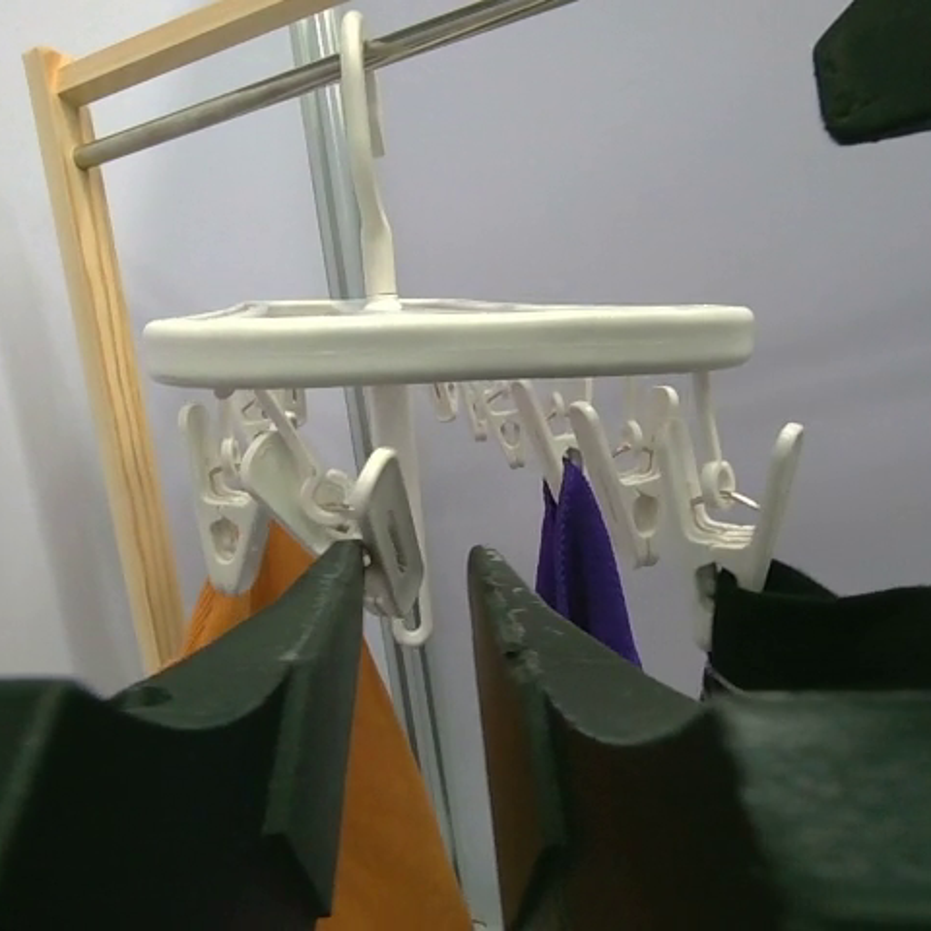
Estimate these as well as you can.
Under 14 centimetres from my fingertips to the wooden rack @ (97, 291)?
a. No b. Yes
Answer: a. No
